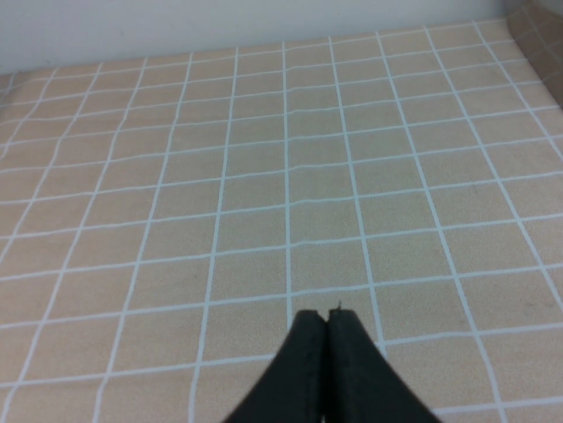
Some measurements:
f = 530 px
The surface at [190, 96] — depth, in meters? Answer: around 0.499 m
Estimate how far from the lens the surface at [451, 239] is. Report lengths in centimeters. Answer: around 31.6 cm
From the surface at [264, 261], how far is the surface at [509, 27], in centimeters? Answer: around 35.9 cm
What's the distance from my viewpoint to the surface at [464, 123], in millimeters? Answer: around 406 mm
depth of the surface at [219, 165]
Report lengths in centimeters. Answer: around 41.0 cm
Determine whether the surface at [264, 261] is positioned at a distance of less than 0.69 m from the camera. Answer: yes
